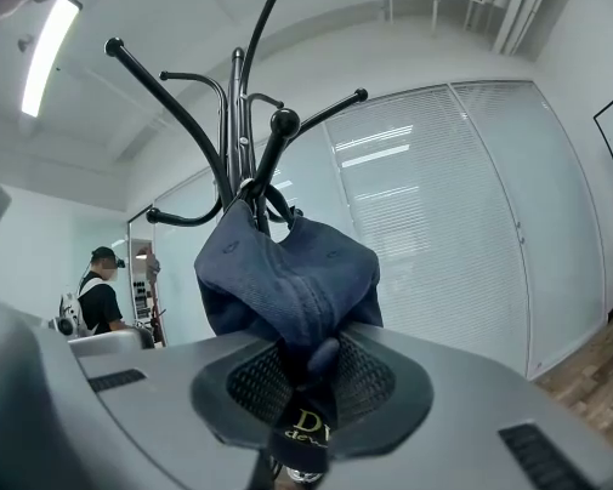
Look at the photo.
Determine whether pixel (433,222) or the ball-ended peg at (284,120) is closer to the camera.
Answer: The ball-ended peg at (284,120) is closer.
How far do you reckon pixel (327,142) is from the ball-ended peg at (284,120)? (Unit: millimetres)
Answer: Estimated: 1395 millimetres.
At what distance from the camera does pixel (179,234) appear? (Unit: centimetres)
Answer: 168.1 centimetres.
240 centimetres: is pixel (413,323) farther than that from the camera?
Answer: no
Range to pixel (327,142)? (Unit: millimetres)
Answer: Depth: 1300 millimetres.
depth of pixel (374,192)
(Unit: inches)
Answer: That's 47.1 inches.
